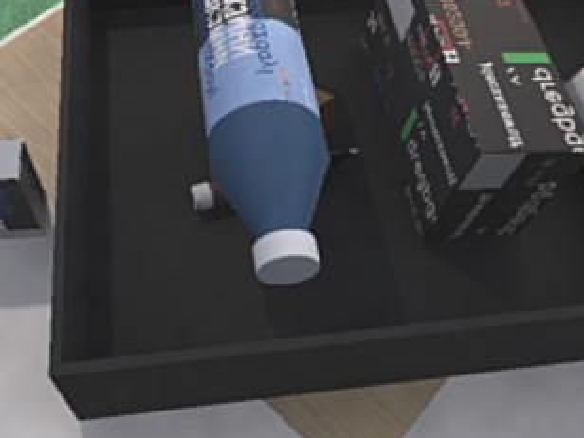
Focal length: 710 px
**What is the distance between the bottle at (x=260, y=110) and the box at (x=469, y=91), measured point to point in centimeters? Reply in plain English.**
approx 11.2 cm

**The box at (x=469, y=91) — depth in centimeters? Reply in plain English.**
37.6 cm or so.

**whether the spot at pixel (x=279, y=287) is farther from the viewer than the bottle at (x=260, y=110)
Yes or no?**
yes

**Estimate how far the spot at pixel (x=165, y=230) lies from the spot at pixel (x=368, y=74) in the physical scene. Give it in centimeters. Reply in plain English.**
They're about 18.4 cm apart.

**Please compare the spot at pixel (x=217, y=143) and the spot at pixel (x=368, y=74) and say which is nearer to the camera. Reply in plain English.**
The spot at pixel (x=217, y=143), by the look of it.

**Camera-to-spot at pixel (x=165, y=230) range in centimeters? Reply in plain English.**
43.2 cm, roughly.

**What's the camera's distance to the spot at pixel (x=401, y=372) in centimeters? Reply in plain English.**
I'd say 38.5 cm.

